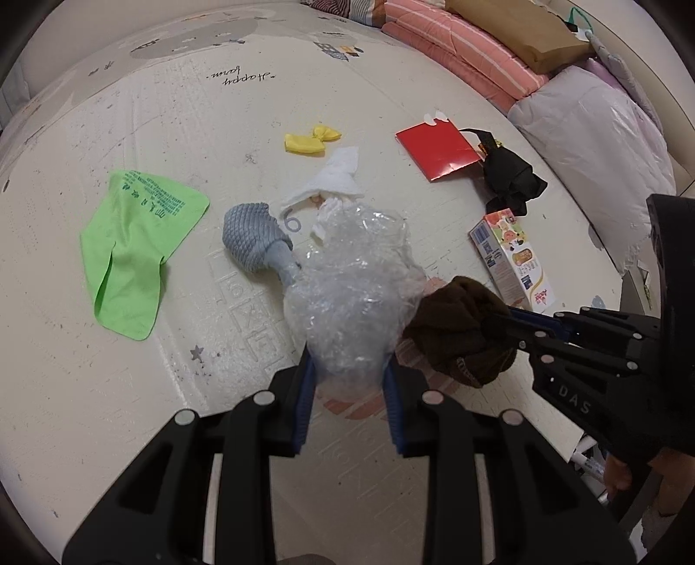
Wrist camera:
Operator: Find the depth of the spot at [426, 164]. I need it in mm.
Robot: ~301 mm
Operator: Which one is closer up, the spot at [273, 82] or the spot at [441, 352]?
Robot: The spot at [441, 352]
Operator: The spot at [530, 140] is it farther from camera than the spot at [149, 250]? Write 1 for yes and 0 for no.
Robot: 1
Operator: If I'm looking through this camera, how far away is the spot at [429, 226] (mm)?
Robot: ~272 mm
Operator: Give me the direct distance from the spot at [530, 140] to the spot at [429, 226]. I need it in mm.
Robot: ~527 mm
